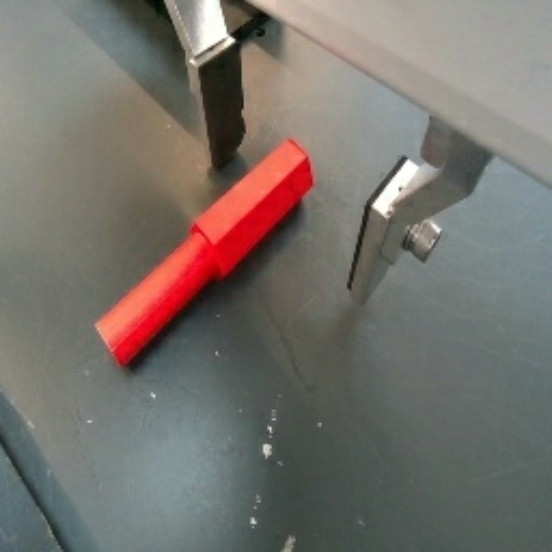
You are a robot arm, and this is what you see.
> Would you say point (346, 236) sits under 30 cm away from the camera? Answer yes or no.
yes
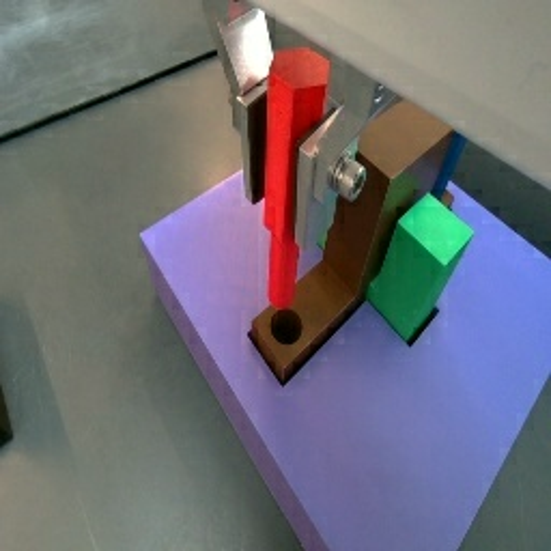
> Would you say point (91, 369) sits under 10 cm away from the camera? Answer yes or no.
no
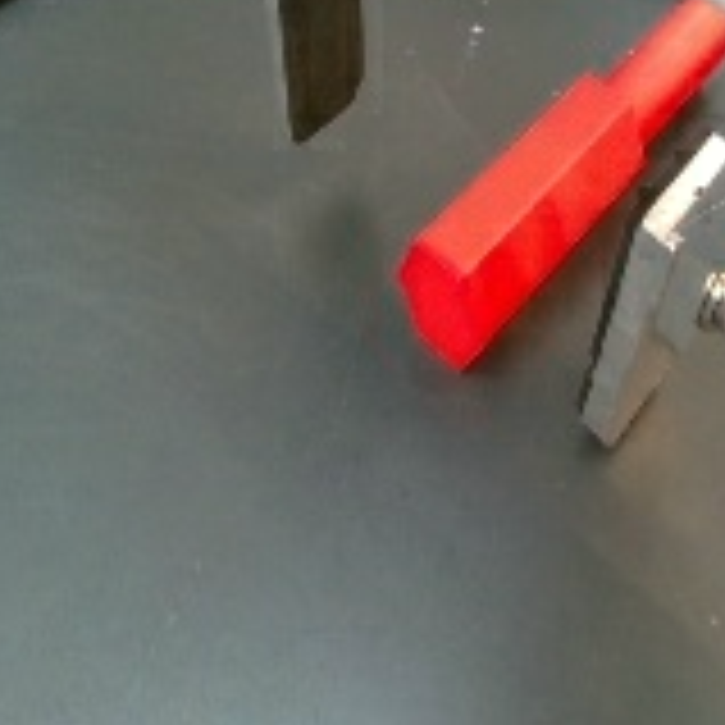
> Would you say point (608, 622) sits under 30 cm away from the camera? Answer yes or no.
yes
